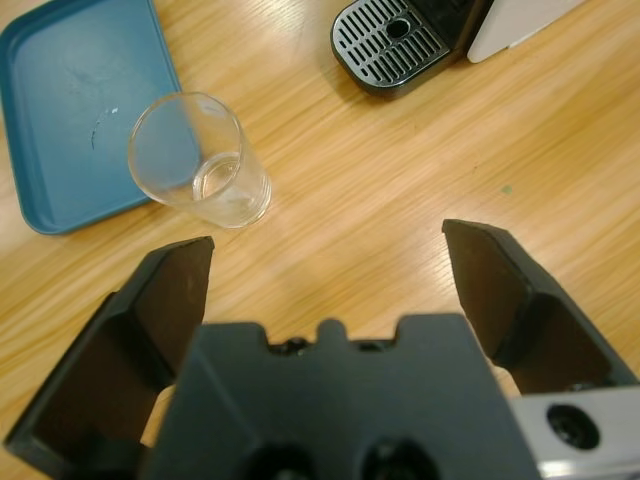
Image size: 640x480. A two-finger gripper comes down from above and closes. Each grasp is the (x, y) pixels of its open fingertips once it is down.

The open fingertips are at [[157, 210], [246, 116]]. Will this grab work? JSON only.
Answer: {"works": true}

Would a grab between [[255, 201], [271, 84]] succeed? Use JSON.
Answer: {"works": false, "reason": "slips"}

